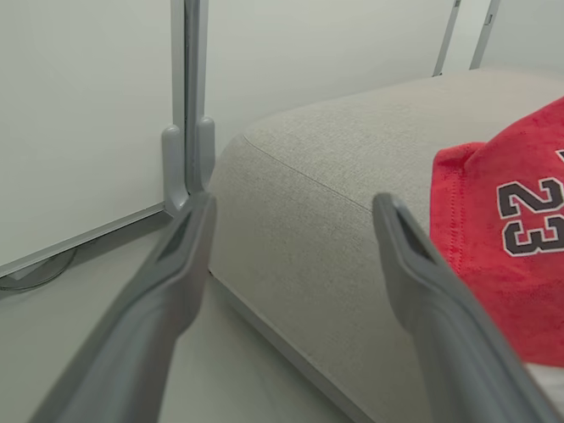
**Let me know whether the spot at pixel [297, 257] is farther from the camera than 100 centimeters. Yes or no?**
No.

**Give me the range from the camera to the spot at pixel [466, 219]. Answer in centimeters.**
Approx. 21 centimeters.

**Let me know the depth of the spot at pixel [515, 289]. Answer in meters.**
Approx. 0.18 meters.

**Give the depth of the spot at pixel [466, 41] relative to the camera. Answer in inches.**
Approx. 53 inches.

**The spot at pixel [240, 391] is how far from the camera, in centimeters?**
Approx. 62 centimeters.

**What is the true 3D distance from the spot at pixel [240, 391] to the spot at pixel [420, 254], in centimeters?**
Approx. 60 centimeters.

